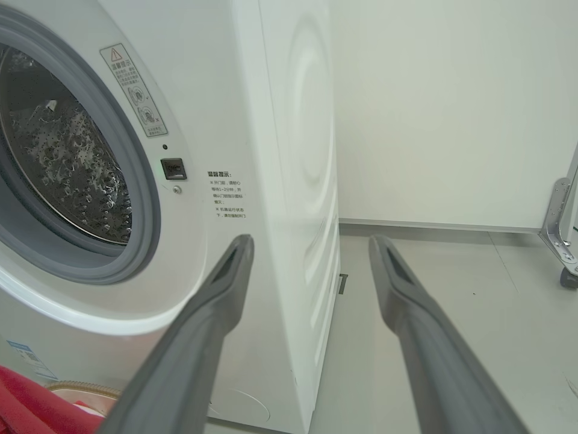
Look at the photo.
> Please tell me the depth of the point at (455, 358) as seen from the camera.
The depth is 6.1 centimetres.
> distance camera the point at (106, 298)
41.3 centimetres.
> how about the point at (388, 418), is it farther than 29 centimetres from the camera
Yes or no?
Yes.
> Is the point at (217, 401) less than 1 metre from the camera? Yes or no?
Yes.
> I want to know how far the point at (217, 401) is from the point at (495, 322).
Approximately 59.2 centimetres.
